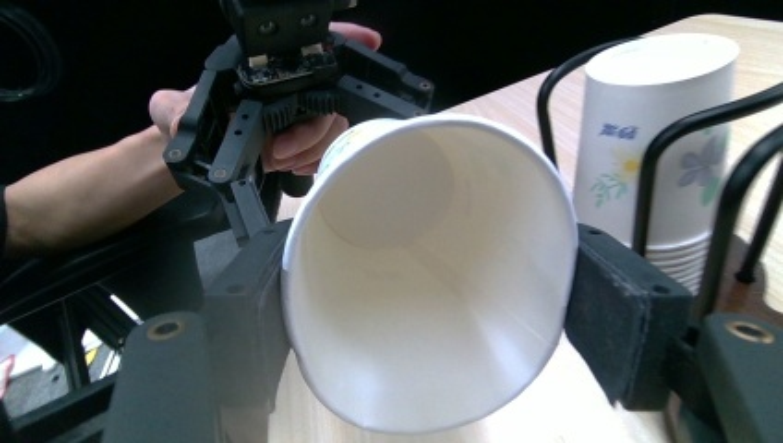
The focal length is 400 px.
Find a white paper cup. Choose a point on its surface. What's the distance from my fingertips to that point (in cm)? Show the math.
Where the fingertips would meet: pixel (422, 244), depth ≈ 11.2 cm
White paper cup: pixel (431, 255), depth ≈ 15.8 cm
Forward = object depth − fingertip depth = 15.8 − 11.2 = 4.6 cm
Right of the fingertips ≈ 0.7 cm
Down from the fingertips ≈ 0.7 cm
Distance = √(forward² + right² + down²) = √(4.6² + 0.7² + 0.7²) = 4.7 cm
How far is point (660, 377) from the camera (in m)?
0.071
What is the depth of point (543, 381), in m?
0.213
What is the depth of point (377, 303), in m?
0.131
